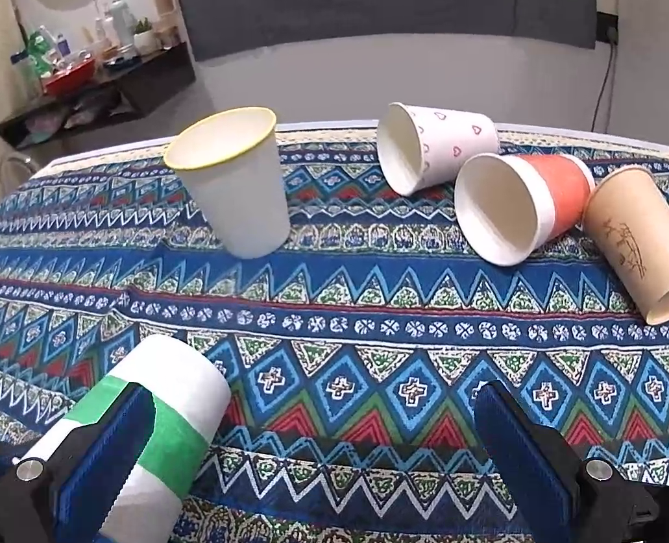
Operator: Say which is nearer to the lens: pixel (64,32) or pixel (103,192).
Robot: pixel (103,192)
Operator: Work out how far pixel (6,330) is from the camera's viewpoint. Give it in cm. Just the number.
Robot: 25.5
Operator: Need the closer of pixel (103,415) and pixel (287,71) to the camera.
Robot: pixel (103,415)
